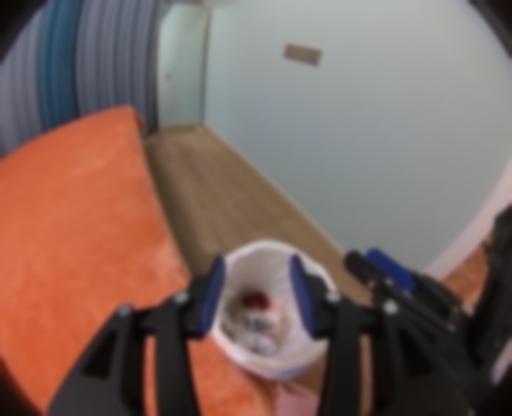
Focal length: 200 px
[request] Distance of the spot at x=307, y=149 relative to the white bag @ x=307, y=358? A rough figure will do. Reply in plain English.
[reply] The real-world distance between the white bag @ x=307, y=358 and the spot at x=307, y=149 is approximately 97 cm.
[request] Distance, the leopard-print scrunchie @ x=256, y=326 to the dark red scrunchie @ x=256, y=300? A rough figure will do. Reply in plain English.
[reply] The actual distance between the leopard-print scrunchie @ x=256, y=326 and the dark red scrunchie @ x=256, y=300 is close to 8 cm.
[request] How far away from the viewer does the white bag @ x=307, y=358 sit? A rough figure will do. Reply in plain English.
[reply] The distance from the camera to the white bag @ x=307, y=358 is 24 cm.
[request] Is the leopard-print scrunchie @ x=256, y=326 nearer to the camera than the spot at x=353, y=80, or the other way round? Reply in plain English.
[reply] Between the spot at x=353, y=80 and the leopard-print scrunchie @ x=256, y=326, the one closer to the camera is the leopard-print scrunchie @ x=256, y=326.
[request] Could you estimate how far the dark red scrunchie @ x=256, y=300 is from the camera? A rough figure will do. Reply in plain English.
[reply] Measured from the camera, the dark red scrunchie @ x=256, y=300 is 49 cm away.
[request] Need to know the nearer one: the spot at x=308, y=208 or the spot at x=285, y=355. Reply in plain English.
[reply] Between the spot at x=308, y=208 and the spot at x=285, y=355, the one more in the foreground is the spot at x=285, y=355.
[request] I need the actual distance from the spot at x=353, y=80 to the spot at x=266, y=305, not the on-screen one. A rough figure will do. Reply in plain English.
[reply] Measured in 3D, the distance from the spot at x=353, y=80 to the spot at x=266, y=305 is 93 cm.
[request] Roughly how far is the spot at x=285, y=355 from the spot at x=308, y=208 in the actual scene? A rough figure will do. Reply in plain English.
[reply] The spot at x=308, y=208 lies at a distance from the spot at x=285, y=355 of about 92 cm.
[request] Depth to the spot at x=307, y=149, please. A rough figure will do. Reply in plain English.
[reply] The depth of the spot at x=307, y=149 is 102 cm.
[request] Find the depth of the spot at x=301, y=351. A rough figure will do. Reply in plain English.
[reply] The range from the camera to the spot at x=301, y=351 is 29 cm.
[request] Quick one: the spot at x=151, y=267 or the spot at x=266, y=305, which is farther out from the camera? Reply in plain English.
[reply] Of the spot at x=266, y=305 and the spot at x=151, y=267, the one sitting further away is the spot at x=266, y=305.
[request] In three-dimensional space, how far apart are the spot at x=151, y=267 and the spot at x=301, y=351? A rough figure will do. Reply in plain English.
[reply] Going straight from the spot at x=151, y=267 to the spot at x=301, y=351 covers 33 cm.
